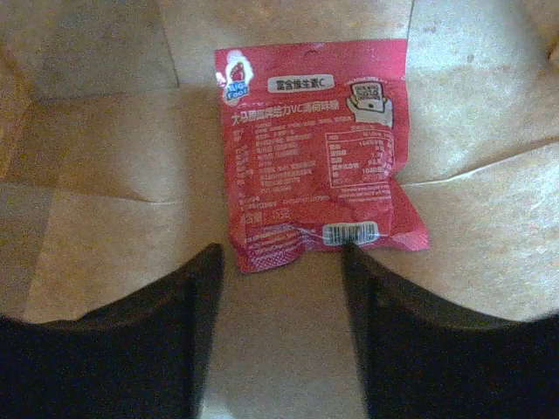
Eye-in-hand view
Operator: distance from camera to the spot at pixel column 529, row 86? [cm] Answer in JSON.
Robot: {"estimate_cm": 16.7}
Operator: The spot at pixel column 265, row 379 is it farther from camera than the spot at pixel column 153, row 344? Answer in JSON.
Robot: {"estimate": true}
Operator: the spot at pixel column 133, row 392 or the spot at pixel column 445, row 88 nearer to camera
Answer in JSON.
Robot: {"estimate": "spot at pixel column 133, row 392"}
